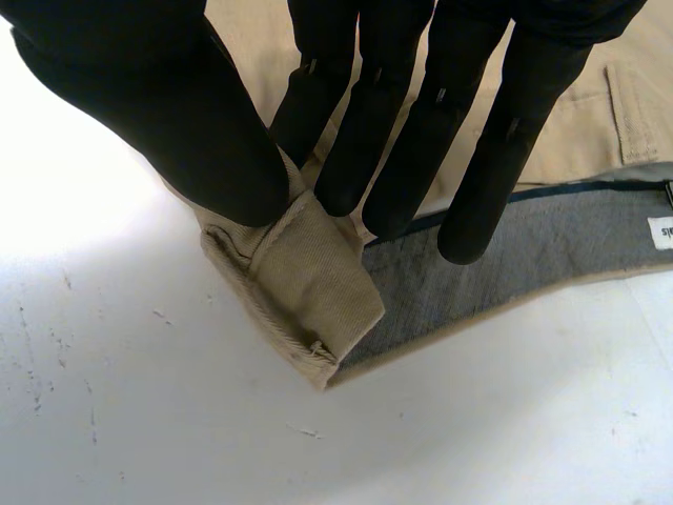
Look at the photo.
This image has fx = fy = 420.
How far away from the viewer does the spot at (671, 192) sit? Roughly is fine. It's 9 in away.
